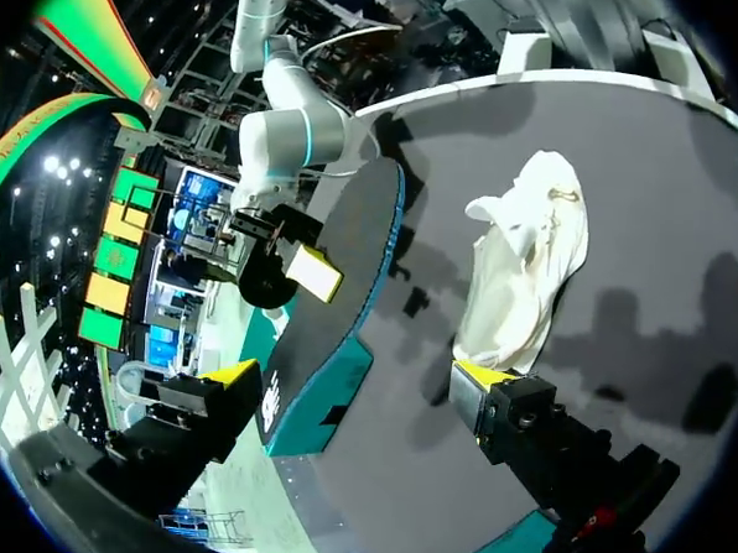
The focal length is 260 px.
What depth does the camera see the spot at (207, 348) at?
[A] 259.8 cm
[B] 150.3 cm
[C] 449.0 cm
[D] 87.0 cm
C
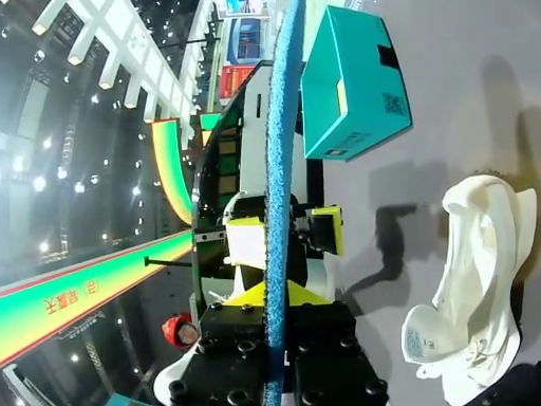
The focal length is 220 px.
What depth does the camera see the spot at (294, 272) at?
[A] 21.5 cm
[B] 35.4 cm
A
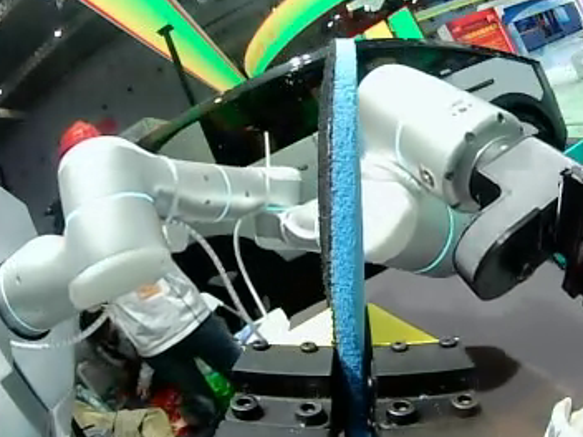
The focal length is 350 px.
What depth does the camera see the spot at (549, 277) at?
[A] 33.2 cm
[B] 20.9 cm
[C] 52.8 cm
C
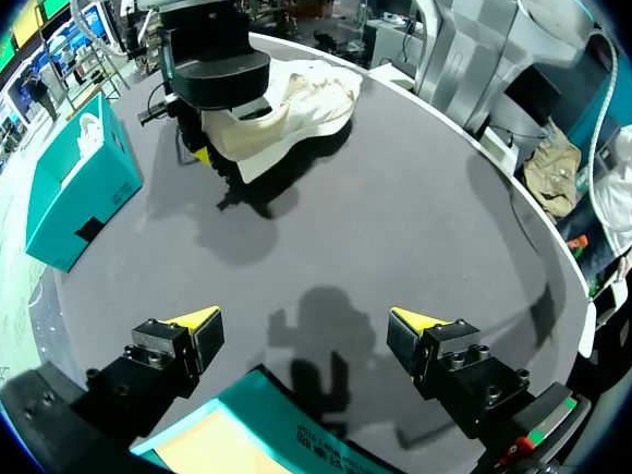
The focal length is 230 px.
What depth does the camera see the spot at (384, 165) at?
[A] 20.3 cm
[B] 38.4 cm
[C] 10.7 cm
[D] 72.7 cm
B
